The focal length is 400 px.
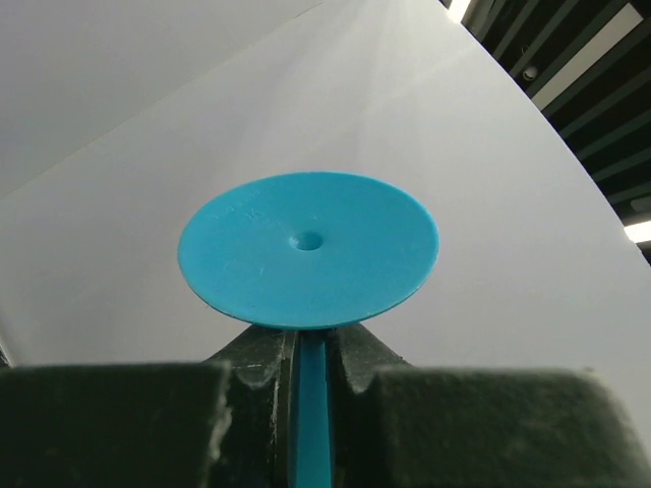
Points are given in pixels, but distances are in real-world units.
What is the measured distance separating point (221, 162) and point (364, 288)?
643 mm

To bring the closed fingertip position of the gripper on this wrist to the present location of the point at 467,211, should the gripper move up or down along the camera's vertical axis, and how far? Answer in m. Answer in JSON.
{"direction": "up", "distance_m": 0.075}

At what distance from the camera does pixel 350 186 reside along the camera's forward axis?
13.4 centimetres

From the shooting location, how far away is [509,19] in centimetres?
238.1

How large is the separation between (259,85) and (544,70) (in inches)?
89.76

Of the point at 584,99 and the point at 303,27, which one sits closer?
the point at 303,27

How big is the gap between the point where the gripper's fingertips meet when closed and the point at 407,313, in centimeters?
50.5

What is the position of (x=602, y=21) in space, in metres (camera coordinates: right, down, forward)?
(1.352, -1.069, 1.872)

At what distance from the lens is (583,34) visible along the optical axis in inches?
78.16

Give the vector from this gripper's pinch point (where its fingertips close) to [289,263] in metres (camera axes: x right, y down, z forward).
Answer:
(-0.006, -0.014, -0.040)

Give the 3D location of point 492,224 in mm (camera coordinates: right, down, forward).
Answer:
(277, -36, 631)

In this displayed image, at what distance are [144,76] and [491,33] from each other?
2584 mm

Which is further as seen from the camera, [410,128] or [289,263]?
[410,128]

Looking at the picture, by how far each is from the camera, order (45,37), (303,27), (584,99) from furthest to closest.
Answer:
(584,99)
(303,27)
(45,37)

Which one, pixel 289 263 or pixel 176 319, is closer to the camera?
pixel 289 263

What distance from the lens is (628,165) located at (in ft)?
6.58

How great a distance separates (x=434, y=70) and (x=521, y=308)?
42.3 centimetres

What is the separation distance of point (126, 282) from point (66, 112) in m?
0.29

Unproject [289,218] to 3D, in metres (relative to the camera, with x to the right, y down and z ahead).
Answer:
(-0.009, -0.009, 0.123)

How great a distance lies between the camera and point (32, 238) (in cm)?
71.0

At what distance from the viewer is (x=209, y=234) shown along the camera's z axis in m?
0.12

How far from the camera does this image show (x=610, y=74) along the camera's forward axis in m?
1.93

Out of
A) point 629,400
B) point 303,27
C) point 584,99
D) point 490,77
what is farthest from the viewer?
point 584,99

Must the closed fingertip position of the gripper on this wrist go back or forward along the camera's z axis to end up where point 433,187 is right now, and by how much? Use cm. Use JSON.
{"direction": "forward", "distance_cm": 50.2}

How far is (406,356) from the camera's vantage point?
0.62m

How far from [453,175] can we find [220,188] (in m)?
0.39

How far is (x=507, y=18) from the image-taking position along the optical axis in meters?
2.39
